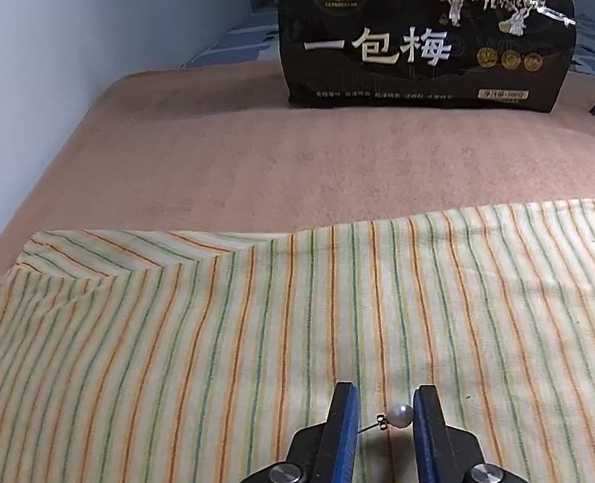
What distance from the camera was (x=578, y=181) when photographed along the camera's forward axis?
213mm

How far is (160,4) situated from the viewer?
1.603 feet

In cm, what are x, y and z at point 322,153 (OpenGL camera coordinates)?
(1.5, 5.7, -25.9)

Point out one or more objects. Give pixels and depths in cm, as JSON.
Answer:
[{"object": "pearl stud earring", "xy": [399, 415], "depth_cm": 10.9}, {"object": "striped cloth", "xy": [578, 307], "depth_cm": 14.1}]

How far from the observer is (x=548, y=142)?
25.2 centimetres

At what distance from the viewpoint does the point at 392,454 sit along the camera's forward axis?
11.2 cm

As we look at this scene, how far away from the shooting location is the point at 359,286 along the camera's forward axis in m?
0.166

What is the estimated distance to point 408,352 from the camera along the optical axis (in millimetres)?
140

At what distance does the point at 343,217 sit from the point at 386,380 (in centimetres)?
9.5

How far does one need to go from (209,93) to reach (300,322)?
0.286 meters

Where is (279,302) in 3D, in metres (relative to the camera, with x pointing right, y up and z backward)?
(-0.008, -0.025, -0.166)

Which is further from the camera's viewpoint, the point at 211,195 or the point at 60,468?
the point at 211,195

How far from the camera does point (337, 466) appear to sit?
0.247 ft

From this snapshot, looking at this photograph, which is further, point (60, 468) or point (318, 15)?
point (318, 15)

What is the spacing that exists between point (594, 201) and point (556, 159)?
5.7 centimetres

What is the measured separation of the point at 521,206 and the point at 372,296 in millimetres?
103

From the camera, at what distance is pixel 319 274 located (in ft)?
0.569

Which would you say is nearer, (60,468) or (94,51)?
(60,468)
